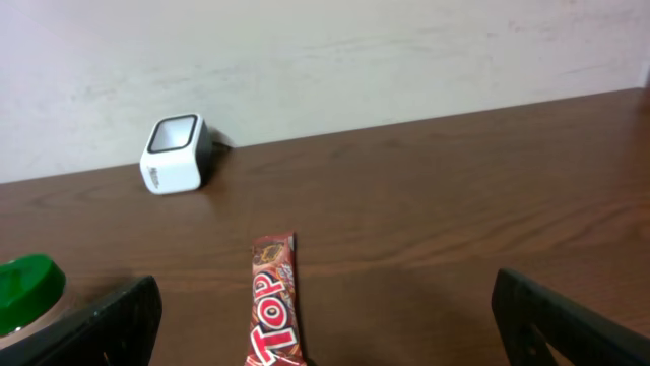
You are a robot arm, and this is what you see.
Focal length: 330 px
Operator: What about the green-lidded jar at <37, 296>, within 400 mm of the jaw tips?
Robot: Yep
